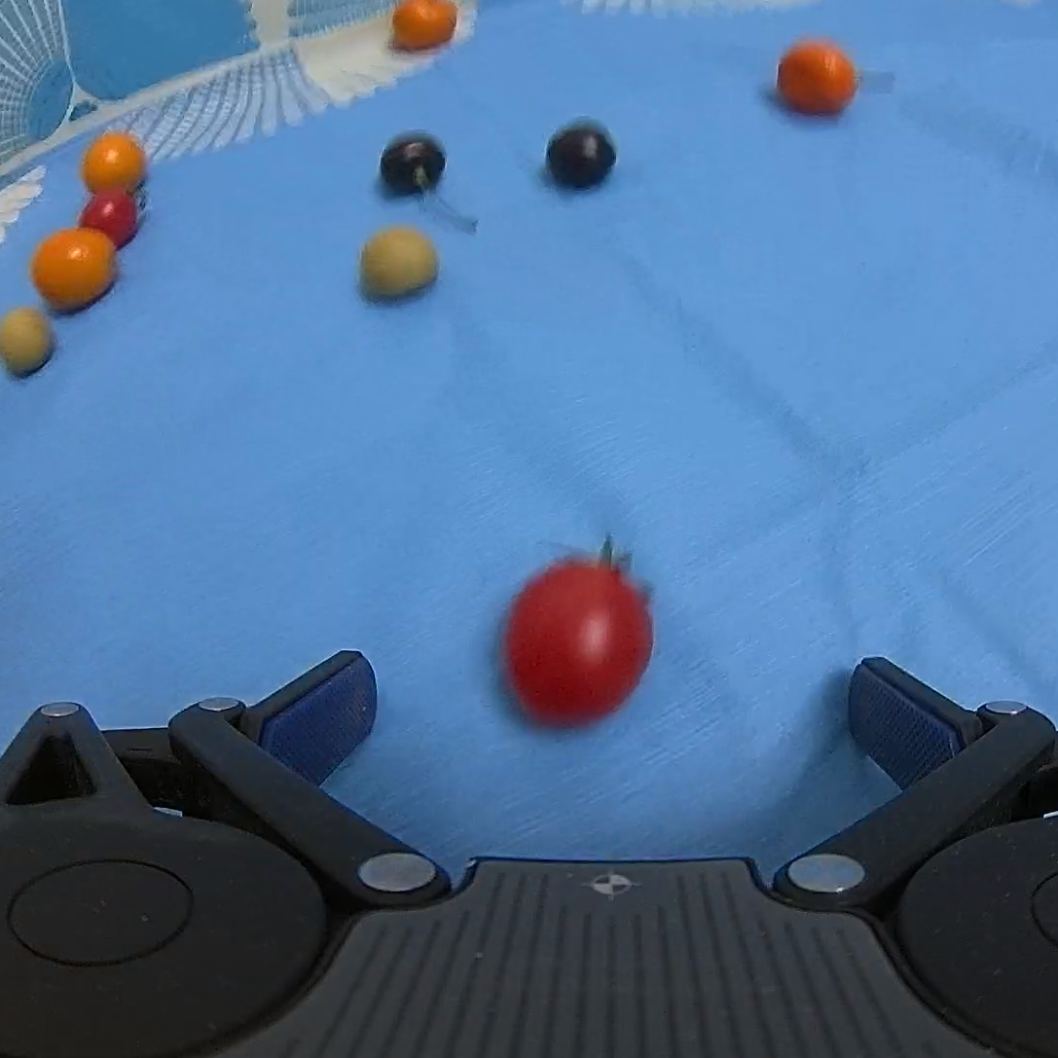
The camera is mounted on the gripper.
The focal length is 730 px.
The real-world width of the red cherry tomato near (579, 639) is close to 3.0 centimetres.
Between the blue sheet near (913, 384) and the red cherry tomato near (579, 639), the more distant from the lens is the blue sheet.
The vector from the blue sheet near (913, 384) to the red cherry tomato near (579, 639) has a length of 12.9 centimetres.
